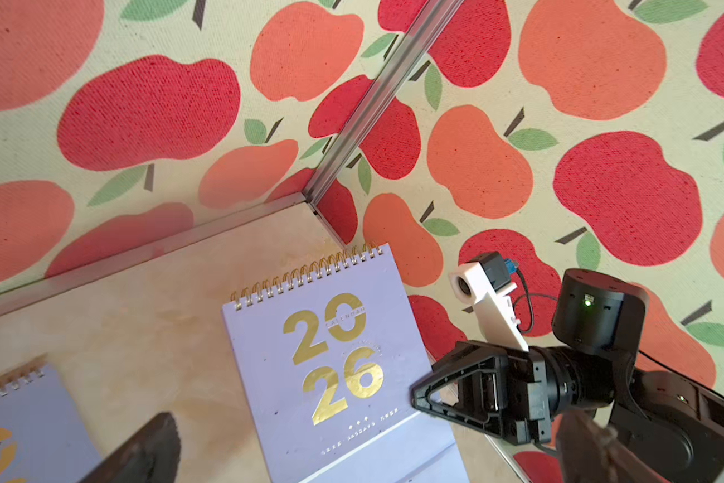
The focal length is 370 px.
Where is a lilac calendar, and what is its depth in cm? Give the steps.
Location: (367, 469)
Opposite edges: (259, 438), (409, 389)
Size in pixels = √((409 - 259)² + (438 - 389)²) = 158 px
Real size ≈ 12.1 cm
Depth = focal length · real size / size in pixels = 370 · 12.1 / 158 = 28.3 cm
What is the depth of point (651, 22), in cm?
45.5
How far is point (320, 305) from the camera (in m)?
0.30
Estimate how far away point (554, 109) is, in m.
0.53
